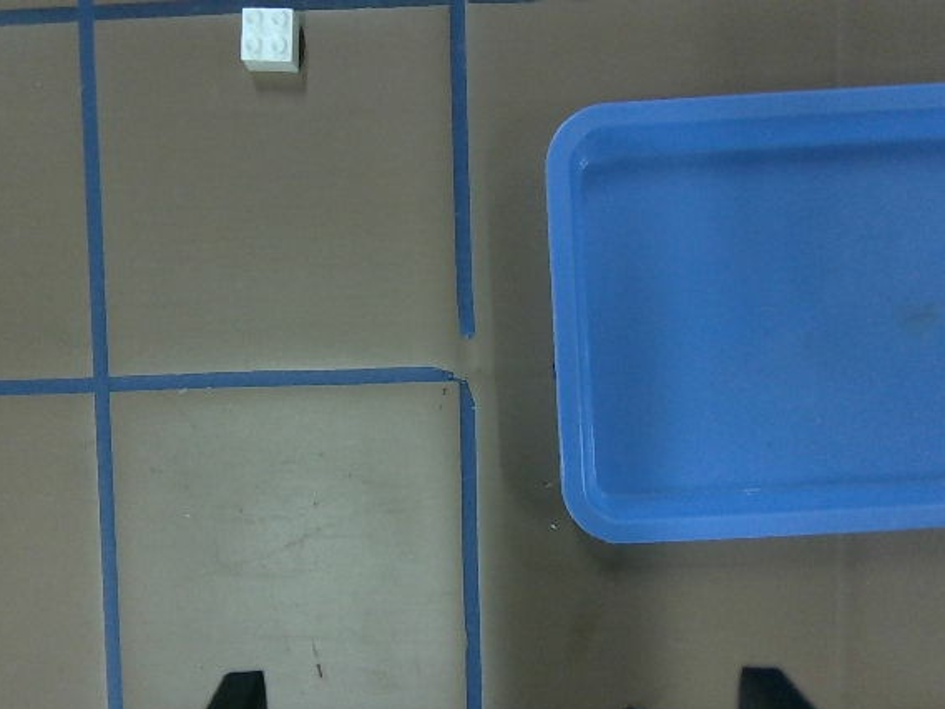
After a quarter turn to the left, which edge would the white block at pixel (269, 32) be closer to, the bottom or top?

bottom

If the gripper swept sideways toward the white block at pixel (269, 32), which of its sides, right or left, would the gripper reach first, as seen from the camera?

right

If this photo were cropped to just its right half, would most of the blue tray at pixel (764, 249) survive the crop?

yes

